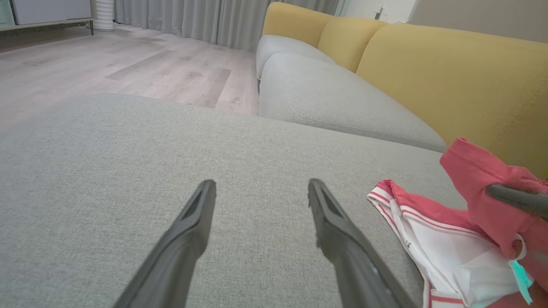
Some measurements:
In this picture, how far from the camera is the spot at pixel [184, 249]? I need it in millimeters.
Around 68 mm
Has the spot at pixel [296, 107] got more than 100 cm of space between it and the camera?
Nope
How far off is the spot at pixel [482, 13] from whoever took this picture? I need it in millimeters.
Around 1147 mm
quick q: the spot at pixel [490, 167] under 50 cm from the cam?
Yep
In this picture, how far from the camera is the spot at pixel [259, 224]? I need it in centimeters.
Around 22.8 cm
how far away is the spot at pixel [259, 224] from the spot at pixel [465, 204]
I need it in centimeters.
Around 30.7 cm
